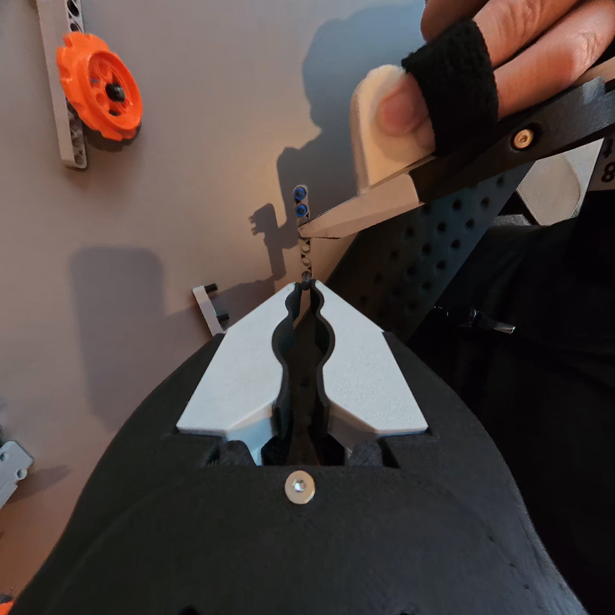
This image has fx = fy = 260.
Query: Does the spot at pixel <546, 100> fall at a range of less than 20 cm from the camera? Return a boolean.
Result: True
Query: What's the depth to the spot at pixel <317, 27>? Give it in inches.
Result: Roughly 6.5 in
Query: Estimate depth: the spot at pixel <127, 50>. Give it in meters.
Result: Roughly 0.140 m
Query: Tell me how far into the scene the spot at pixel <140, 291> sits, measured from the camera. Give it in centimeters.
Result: Roughly 17.5 cm
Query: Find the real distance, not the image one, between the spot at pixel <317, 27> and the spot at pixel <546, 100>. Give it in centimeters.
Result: Roughly 15.0 cm
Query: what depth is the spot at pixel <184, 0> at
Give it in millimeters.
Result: Roughly 142 mm
